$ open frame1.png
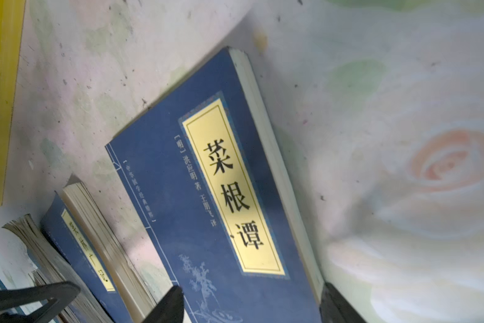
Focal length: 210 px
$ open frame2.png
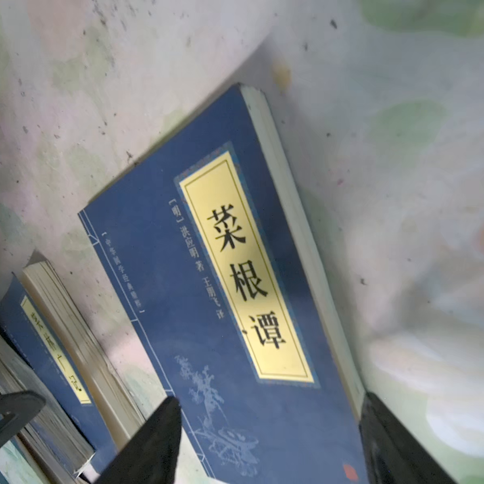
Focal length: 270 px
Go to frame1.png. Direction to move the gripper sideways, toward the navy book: left.
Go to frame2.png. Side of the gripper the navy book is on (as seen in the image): left
